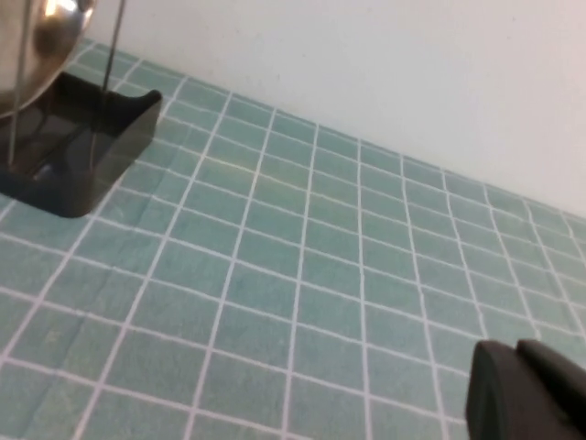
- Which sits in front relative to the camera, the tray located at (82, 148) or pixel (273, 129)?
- The tray located at (82, 148)
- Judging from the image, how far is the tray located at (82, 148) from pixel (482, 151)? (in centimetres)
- 39.8 centimetres
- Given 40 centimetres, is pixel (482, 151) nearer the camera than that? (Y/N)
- N
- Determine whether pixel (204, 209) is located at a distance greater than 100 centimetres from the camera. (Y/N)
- N
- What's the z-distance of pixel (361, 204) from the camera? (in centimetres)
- 49.0 centimetres
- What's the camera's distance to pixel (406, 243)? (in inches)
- 18.4 inches
